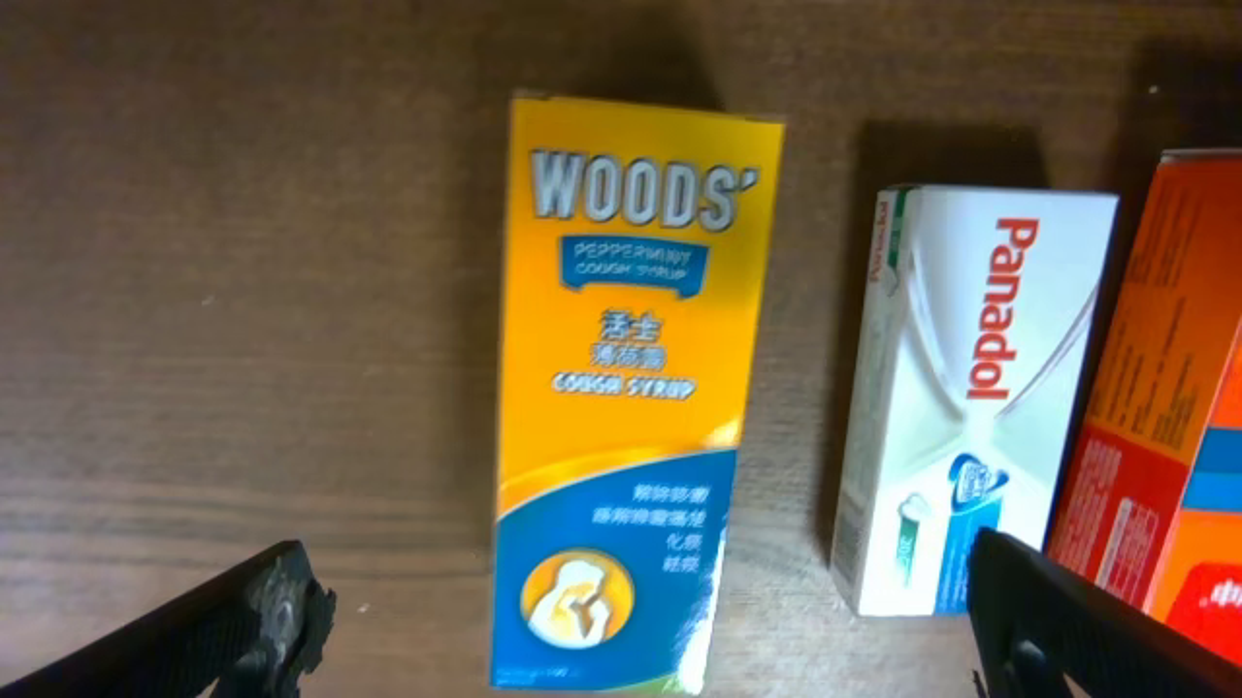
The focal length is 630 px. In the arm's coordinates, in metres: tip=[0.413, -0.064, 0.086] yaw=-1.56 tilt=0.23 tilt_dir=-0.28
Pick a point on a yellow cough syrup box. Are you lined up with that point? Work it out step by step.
Yellow cough syrup box: at (641, 181)
Going straight down, the gripper lands at: (600, 453)
Gap right in the picture ≈ 0.009 m
Gap up in the picture ≈ 0.061 m
Picture right, in the arm's axes = (cos(yaw), sin(yaw)) = (cos(-1.56), sin(-1.56)) = (0.011, -1.000)
Picture up, in the arm's axes = (-sin(yaw), cos(yaw)) = (1.000, 0.011)
Move = gap right · picture right + gap up · picture up = 0.009 · (0.011, -1.000) + 0.061 · (1.000, 0.011) = (0.061, -0.008) m
New position = tip + move = (0.413, -0.064) + (0.061, -0.008) = (0.474, -0.072) m
Length of the move = √(0.061² + (-0.008)²) = 0.062 m
Lined up (within 0.02 m)? 0.062 ≥ 0.02, so no
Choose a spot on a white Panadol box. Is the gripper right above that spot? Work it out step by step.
White Panadol box: at (984, 262)
Going straight down, the gripper lands at: (600, 453)
Gap right in the picture ≈ 0.097 m
Gap up in the picture ≈ 0.043 m
Picture right, in the arm's axes = (cos(yaw), sin(yaw)) = (cos(-1.56), sin(-1.56)) = (0.011, -1.000)
Picture up, in the arm's axes = (-sin(yaw), cos(yaw)) = (1.000, 0.011)
Move = gap right · picture right + gap up · picture up = 0.097 · (0.011, -1.000) + 0.043 · (1.000, 0.011) = (0.044, -0.097) m
New position = tip + move = (0.413, -0.064) + (0.044, -0.097) = (0.457, -0.161) m
Length of the move = √(0.044² + (-0.097)²) = 0.107 m
Lined up (within 0.02 m)? 0.107 ≥ 0.02, so no
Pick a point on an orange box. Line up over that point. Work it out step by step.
Orange box: at (1149, 514)
Going straight down, the gripper lands at: (600, 453)
Gap right in the picture ≈ 0.149 m
Gap up in the picture ≈ -0.024 m
Picture right, in the arm's axes = (cos(yaw), sin(yaw)) = (cos(-1.56), sin(-1.56)) = (0.011, -1.000)
Picture up, in the arm's axes = (-sin(yaw), cos(yaw)) = (1.000, 0.011)
Move = gap right · picture right + gap up · picture up = 0.149 · (0.011, -1.000) + (-0.024) · (1.000, 0.011) = (-0.022, -0.149) m
New position = tip + move = (0.413, -0.064) + (-0.022, -0.149) = (0.391, -0.213) m
Length of the move = √((-0.022)² + (-0.149)²) = 0.151 m
Lined up already (within 0.02 m)? 0.151 ≥ 0.02, so no
